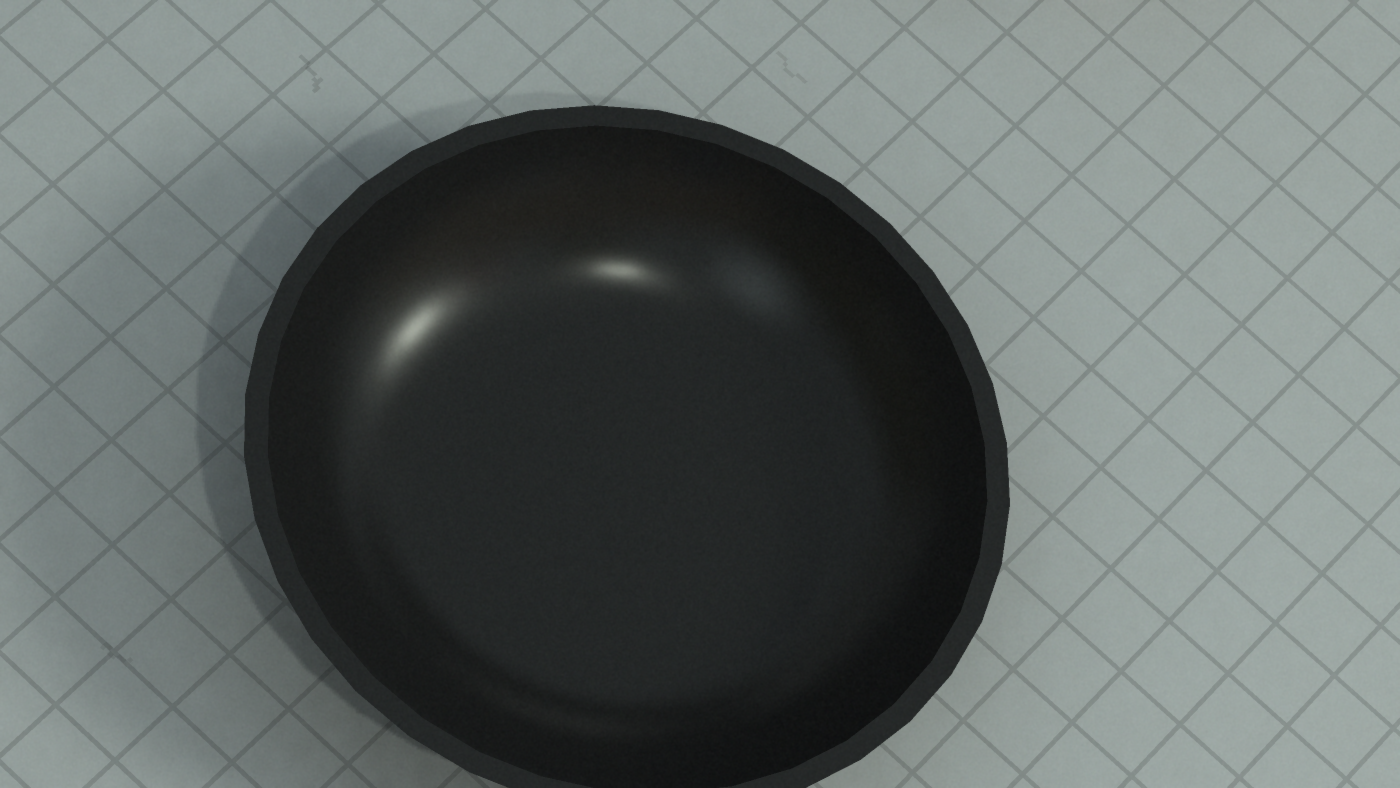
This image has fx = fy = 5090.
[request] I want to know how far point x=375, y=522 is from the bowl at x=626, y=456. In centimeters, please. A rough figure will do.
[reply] 4 cm
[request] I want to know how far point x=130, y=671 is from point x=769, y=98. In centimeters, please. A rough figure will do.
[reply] 12 cm
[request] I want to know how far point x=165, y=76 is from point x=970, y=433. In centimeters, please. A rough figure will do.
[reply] 12 cm
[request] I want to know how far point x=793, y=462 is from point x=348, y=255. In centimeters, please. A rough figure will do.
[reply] 7 cm
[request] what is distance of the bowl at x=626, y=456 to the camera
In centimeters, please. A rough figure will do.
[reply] 66 cm
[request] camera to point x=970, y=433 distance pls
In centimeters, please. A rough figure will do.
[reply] 66 cm
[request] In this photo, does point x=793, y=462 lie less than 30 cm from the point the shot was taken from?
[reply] nope
